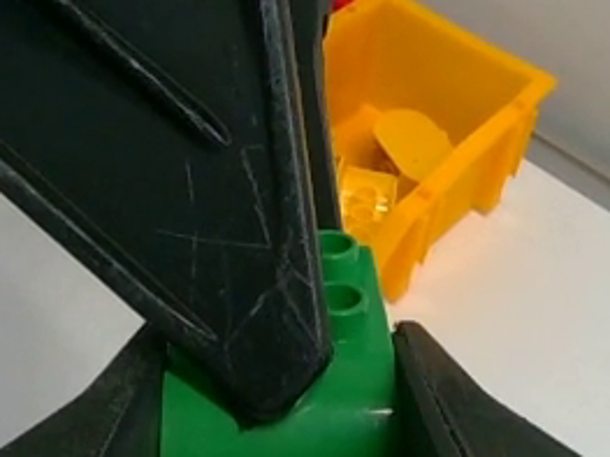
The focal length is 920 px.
The spot at column 253, row 80 is it farther from camera than the spot at column 539, row 198? Yes or no?
no
Please determine how far apart the spot at column 539, row 198 and the spot at column 253, row 80 are. Use cm. No need to be exact.
43 centimetres
depth of the spot at column 242, row 339
Use cm. No need to be exact.
12 centimetres
Estimate the distance that separates the spot at column 569, row 128 and the spot at column 569, row 247. Use cm. No need to be exact.
13 centimetres
In this picture, how far from the camera is the spot at column 244, row 142? Use cm. No need to be exact.
12 centimetres
Say which is nearer to the lens: the spot at column 93, row 119 or the spot at column 569, row 128.
the spot at column 93, row 119
i need the depth for the spot at column 569, row 247
Use cm. No need to be exact.
50 centimetres
